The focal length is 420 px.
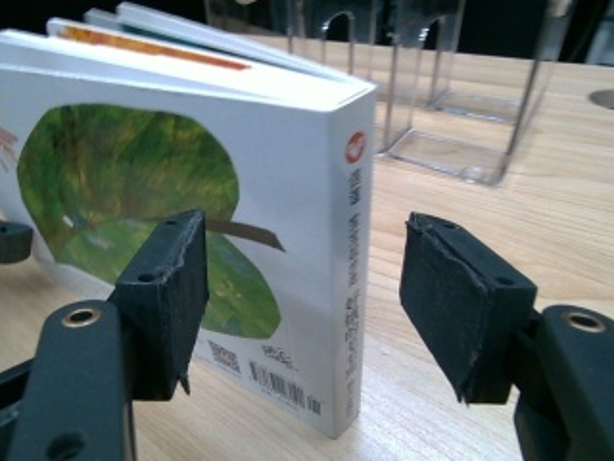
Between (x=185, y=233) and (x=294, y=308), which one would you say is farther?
(x=294, y=308)

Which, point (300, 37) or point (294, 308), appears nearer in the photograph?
point (294, 308)

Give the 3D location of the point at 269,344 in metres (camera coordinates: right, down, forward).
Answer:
(-0.013, 0.039, 0.140)

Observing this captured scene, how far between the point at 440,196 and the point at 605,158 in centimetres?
12.6

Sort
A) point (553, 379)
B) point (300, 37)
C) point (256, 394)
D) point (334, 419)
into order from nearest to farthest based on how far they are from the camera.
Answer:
point (553, 379) < point (334, 419) < point (256, 394) < point (300, 37)

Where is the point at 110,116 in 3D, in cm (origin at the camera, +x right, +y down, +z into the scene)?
(-5.4, -3.2, 11.1)

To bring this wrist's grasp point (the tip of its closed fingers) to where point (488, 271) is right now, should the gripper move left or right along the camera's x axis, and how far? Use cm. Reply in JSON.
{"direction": "right", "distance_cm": 3.4}

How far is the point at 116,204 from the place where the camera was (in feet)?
0.48

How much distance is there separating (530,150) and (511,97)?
0.338 ft

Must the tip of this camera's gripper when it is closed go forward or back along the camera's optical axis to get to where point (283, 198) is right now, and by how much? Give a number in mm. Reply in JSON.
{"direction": "back", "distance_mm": 22}

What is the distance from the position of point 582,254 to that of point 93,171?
239 mm

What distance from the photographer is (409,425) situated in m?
0.16

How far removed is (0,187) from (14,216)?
20 mm

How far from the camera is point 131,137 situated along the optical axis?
4.37 inches

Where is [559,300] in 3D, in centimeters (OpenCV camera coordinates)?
(11.8, 3.3, 20.5)

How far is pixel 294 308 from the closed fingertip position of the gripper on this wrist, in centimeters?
1.3

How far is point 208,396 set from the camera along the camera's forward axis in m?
0.17

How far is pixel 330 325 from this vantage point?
106 mm

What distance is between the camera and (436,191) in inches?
11.08

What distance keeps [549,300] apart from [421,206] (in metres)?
0.09

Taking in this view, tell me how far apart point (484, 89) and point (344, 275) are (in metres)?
0.38

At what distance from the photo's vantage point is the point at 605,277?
216mm

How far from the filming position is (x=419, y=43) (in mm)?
297

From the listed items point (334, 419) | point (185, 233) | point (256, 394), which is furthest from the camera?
point (256, 394)

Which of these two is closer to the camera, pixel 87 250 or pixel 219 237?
pixel 219 237

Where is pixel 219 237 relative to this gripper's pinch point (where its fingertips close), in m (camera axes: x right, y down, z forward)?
(-0.023, -0.007, 0.001)

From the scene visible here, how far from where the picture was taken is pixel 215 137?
3.58 inches
